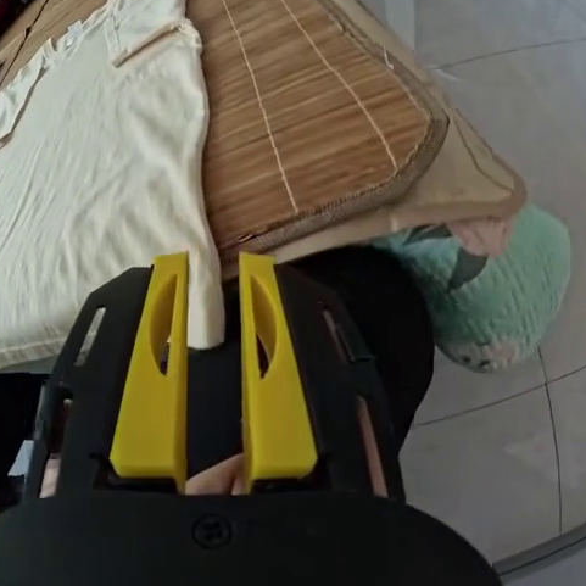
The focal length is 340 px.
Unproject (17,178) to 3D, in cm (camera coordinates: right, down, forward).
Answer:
(-45.8, -19.5, 42.9)

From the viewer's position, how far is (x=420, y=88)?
23.5cm

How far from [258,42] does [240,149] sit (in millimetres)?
204

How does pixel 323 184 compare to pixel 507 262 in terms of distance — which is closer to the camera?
pixel 323 184

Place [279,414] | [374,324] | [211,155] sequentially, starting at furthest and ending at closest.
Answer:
1. [211,155]
2. [374,324]
3. [279,414]

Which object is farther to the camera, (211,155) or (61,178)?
(61,178)

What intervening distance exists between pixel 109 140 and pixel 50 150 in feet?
0.523

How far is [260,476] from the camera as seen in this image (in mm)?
62

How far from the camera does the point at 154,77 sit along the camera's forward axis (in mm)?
381

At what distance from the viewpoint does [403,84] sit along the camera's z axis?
24.0 centimetres

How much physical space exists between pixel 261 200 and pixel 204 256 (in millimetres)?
59

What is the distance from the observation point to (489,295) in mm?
292

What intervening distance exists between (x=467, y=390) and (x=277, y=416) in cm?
86.1

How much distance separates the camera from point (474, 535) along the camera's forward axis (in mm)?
677

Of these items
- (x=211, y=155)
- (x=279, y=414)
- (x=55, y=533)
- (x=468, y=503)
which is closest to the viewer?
(x=55, y=533)

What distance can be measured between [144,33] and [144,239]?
450 millimetres

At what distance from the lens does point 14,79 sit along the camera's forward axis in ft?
1.981

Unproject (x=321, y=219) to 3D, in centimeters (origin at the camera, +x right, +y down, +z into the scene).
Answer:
(2.0, -5.0, 23.3)

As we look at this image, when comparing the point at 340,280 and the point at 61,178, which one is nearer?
the point at 340,280

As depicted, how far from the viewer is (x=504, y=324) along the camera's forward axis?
12.76 inches

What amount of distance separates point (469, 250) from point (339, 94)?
0.166 metres

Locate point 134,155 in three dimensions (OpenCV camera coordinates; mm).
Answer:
(-164, -148, 317)

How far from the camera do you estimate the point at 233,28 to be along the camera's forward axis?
37.4 cm
